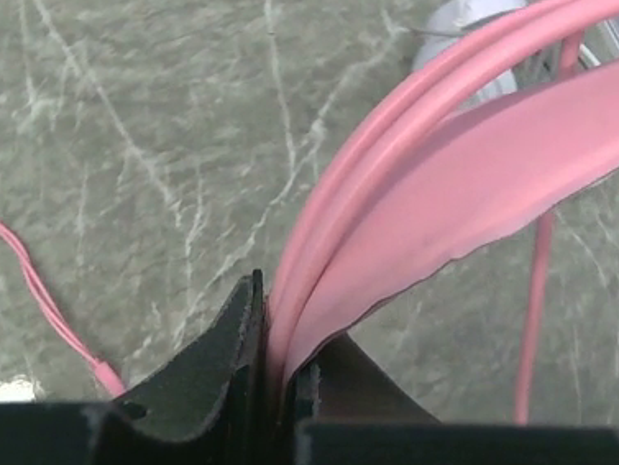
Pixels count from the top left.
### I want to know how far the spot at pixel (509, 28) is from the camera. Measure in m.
0.11 metres.

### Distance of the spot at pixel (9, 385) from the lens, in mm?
422 millimetres.

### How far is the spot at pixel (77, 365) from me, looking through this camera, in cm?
44 centimetres.

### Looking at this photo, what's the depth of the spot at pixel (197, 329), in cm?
47 centimetres.

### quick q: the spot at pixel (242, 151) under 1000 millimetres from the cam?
Yes.

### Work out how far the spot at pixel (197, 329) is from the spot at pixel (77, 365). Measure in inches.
3 inches.

